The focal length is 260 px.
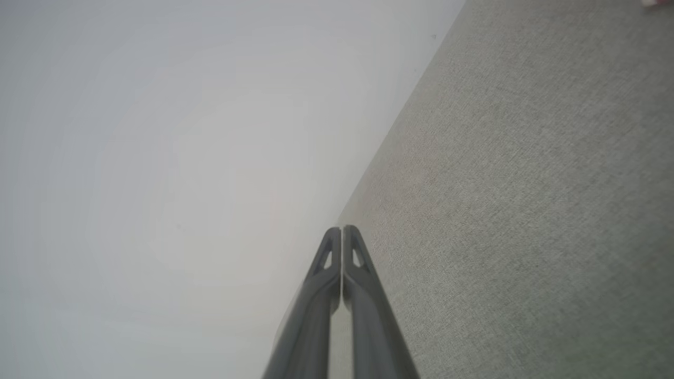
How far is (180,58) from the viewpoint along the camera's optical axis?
43.7cm

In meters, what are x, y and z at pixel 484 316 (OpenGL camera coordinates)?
(0.092, -0.079, -0.160)

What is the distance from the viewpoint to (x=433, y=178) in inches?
9.75

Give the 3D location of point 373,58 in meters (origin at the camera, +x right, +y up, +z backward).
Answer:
(0.075, 0.272, -0.534)

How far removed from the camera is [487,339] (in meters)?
0.155

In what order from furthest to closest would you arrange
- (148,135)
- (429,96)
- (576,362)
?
(148,135) > (429,96) > (576,362)

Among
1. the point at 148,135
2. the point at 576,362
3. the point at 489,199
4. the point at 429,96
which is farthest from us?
the point at 148,135

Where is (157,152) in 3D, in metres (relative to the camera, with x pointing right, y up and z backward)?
(-0.371, 0.077, -0.525)

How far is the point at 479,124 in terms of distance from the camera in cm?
21.5

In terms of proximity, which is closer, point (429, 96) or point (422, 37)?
point (429, 96)

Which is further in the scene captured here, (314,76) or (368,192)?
(314,76)

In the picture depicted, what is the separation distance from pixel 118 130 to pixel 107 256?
346mm

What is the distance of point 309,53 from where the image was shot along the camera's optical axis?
0.507 metres

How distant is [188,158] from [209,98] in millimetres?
141

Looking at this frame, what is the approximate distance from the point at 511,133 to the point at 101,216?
0.772m

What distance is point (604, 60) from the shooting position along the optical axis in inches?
5.46

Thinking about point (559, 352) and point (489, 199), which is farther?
point (489, 199)

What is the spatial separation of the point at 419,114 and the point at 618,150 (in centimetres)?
22.0

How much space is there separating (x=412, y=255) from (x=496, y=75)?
6.79 inches

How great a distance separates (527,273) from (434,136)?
0.165m

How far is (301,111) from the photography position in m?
0.537

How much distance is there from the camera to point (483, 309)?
16.3cm

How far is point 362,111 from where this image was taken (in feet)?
1.926
